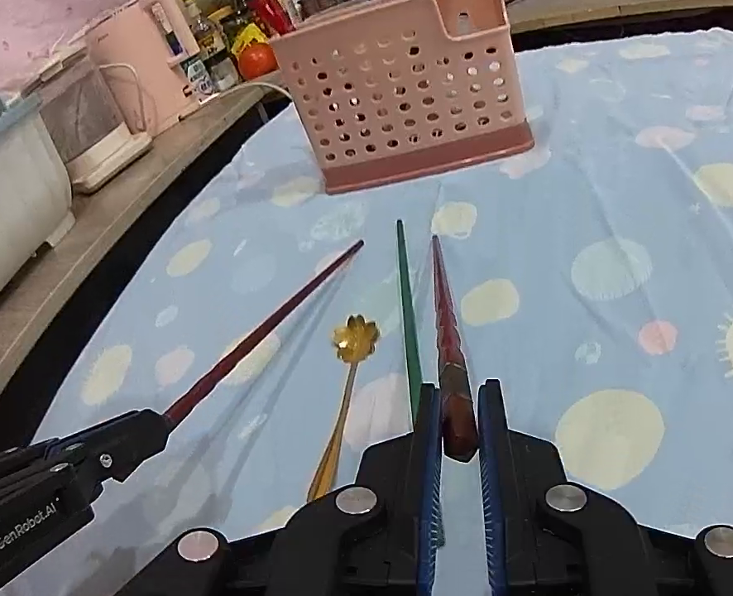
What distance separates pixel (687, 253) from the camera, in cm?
23.7
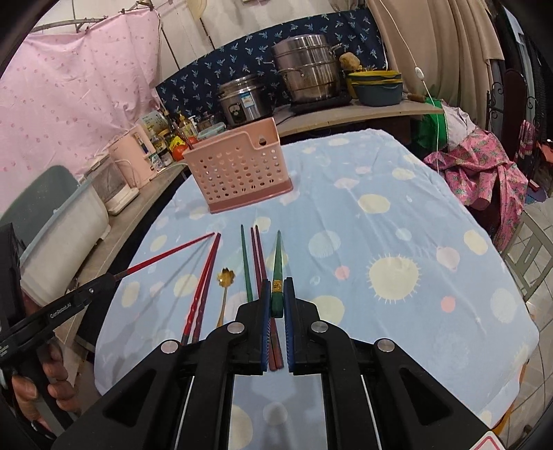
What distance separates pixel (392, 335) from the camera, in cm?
17.6
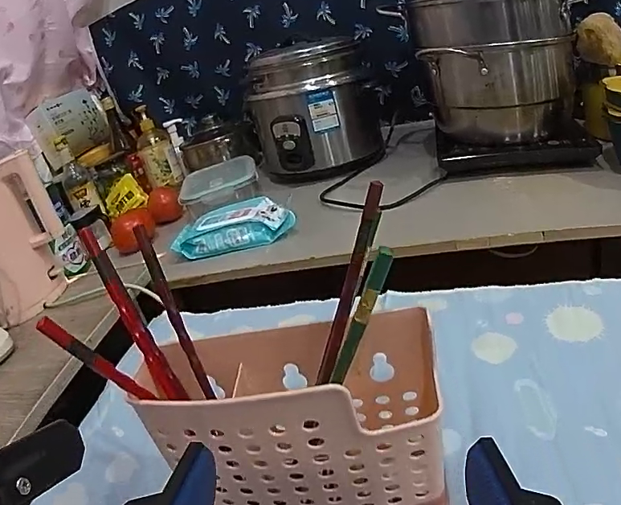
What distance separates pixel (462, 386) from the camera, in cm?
41.3
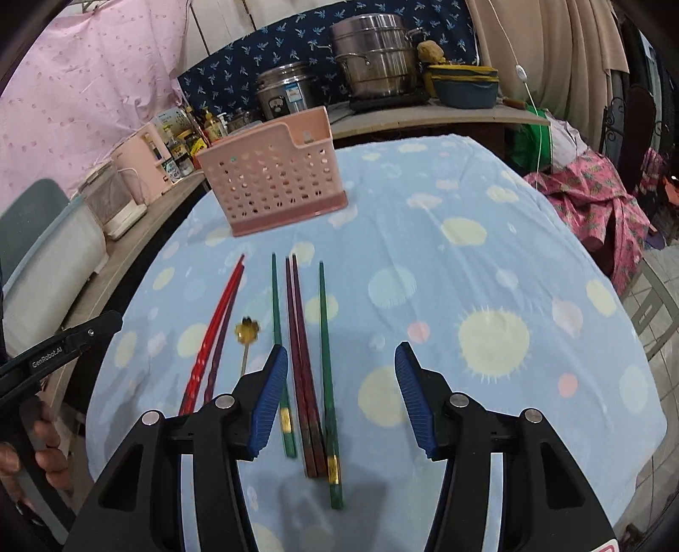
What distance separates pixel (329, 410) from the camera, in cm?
17.9
